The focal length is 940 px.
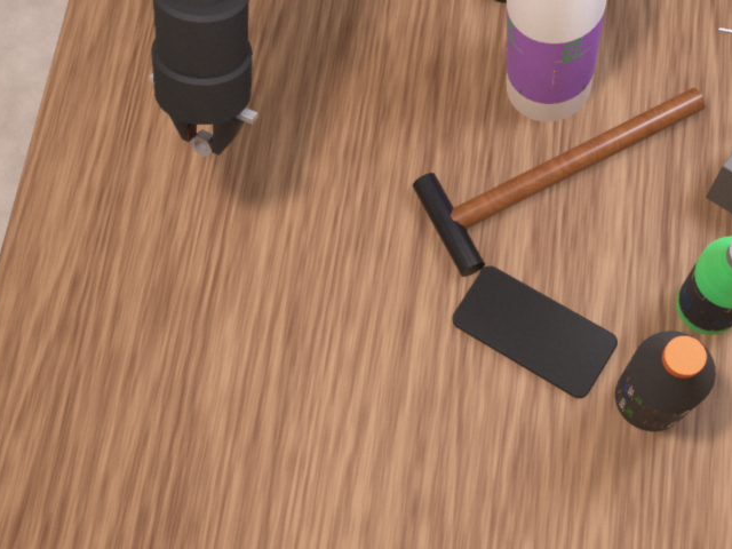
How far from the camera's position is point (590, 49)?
87.4 centimetres

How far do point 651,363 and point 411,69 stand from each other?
0.441 metres

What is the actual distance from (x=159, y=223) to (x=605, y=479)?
0.529 metres

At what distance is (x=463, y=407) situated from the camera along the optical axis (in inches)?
35.76

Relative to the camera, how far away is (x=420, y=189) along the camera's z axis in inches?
37.69

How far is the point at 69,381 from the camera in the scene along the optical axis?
38.33 inches

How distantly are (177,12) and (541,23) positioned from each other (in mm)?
328

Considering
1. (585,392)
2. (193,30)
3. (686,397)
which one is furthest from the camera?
(585,392)

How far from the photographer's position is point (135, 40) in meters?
1.089

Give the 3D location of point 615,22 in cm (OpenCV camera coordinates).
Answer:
(26.7, -27.0, 100.8)

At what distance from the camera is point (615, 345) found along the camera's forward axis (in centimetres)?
89.8

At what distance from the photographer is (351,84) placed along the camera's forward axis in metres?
1.031

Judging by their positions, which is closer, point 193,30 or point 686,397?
point 193,30

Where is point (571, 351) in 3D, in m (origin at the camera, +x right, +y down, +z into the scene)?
(0.197, 0.074, 0.902)

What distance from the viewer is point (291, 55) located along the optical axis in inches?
41.47

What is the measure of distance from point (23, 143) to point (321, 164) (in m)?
1.277

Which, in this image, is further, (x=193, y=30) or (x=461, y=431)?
(x=461, y=431)
